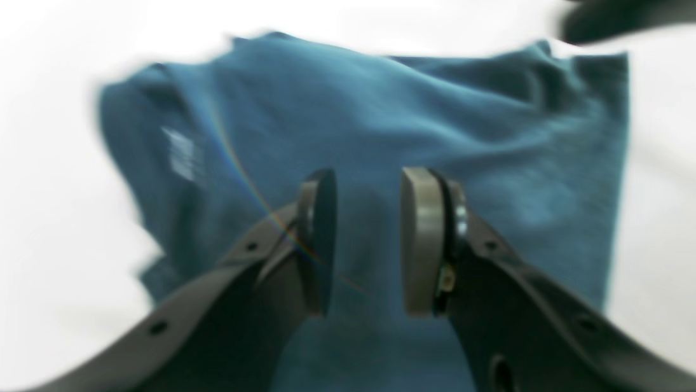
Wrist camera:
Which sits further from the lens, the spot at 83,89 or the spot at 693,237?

My answer is the spot at 83,89.

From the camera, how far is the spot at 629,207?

Depth: 16.6 centimeters.

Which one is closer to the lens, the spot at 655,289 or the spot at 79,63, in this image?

The spot at 655,289 is closest.

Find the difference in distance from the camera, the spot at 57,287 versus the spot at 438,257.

About 17.0 centimeters.

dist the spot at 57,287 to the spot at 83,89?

The distance is about 14.0 centimeters.

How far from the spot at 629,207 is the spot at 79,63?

About 34.1 centimeters, straight-line.

